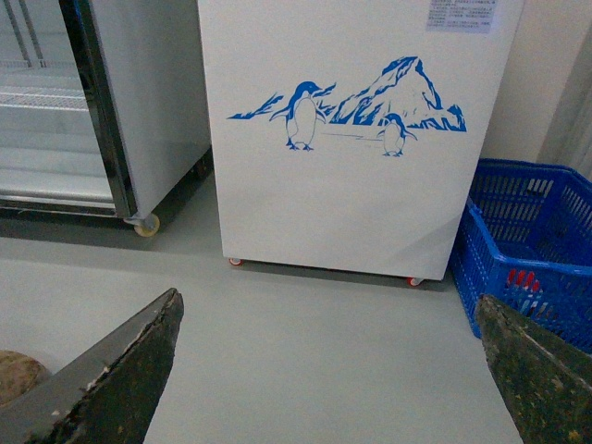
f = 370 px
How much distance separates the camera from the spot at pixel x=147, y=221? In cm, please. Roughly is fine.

Approximately 89 centimetres.

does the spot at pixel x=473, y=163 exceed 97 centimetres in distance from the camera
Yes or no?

No.

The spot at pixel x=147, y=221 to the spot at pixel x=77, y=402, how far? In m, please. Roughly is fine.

Approximately 0.89 metres.

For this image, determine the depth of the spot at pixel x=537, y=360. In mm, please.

Approximately 77 millimetres.

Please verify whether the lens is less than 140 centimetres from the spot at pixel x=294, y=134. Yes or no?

Yes.

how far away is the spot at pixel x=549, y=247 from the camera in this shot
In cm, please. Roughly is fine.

Approximately 91 centimetres.

